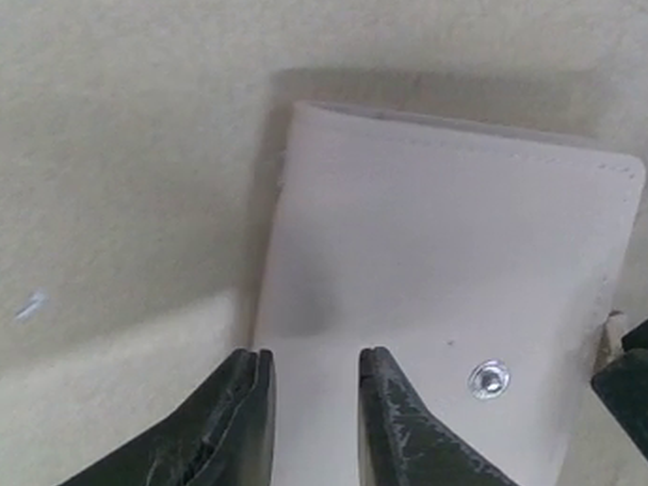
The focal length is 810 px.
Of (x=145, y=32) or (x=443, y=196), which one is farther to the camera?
(x=443, y=196)

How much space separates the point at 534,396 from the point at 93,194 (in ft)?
0.371

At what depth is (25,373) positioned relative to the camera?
0.161m

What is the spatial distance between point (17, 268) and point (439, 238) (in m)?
0.085

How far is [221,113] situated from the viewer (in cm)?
15.7

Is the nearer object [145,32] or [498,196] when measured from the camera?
[145,32]

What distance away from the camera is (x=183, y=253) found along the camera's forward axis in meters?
0.164

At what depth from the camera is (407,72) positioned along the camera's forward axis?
0.168 m

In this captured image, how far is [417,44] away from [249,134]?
4.0cm

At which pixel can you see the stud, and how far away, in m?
(486, 377), 0.190 m

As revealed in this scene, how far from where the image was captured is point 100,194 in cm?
15.4

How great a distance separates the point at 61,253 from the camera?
15.5 cm

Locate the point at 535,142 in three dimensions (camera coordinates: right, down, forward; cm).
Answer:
(4.6, -2.2, 17.5)

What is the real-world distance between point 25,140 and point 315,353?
7.3 centimetres

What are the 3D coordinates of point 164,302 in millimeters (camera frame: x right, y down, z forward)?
(-32, 12, 166)

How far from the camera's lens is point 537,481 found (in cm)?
20.7

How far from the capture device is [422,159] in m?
0.167
